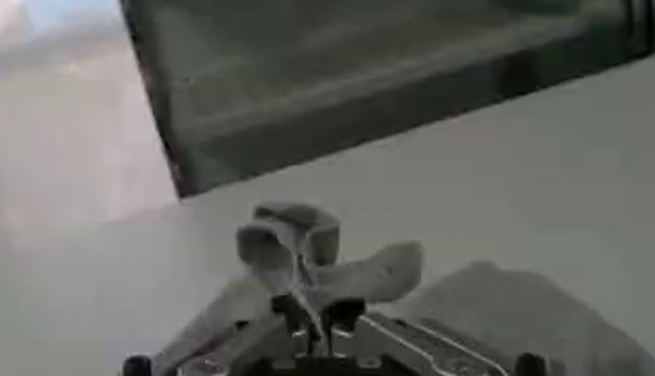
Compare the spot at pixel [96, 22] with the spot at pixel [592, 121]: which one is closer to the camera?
The spot at pixel [592, 121]

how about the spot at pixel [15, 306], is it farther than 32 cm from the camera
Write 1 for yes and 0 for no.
1

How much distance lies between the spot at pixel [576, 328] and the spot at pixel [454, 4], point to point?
139.6 cm

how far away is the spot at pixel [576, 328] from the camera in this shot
32.7 cm

